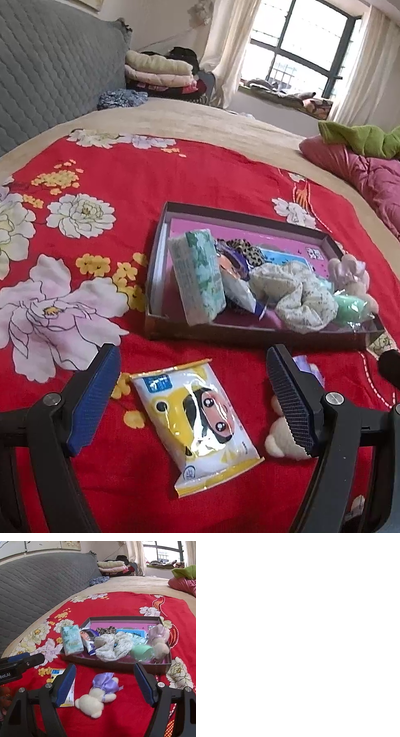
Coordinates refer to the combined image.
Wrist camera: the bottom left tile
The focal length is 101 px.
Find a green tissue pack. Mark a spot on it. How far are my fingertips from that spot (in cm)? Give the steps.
Where the fingertips would meet: at (106, 666), depth: about 12.9 cm
Green tissue pack: at (72, 639), depth: about 25.7 cm
Ahead = object depth - fingertip depth = 25.7 - 12.9 = 12.8 cm
Right of the fingertips: about -8.9 cm
Down from the fingertips: about -3.2 cm
Straight-line distance = sqrt(ahead^2 + right^2 + down^2) = sqrt(12.8^2 + (-8.9)^2 + (-3.2)^2) = 15.9 cm
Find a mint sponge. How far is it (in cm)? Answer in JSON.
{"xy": [142, 652], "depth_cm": 19.6}
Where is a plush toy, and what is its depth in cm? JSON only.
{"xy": [159, 641], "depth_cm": 22.7}
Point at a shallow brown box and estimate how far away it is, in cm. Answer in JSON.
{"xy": [166, 664], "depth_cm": 18.4}
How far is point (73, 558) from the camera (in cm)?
94.3
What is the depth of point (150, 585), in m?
0.872
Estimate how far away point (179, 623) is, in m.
0.333
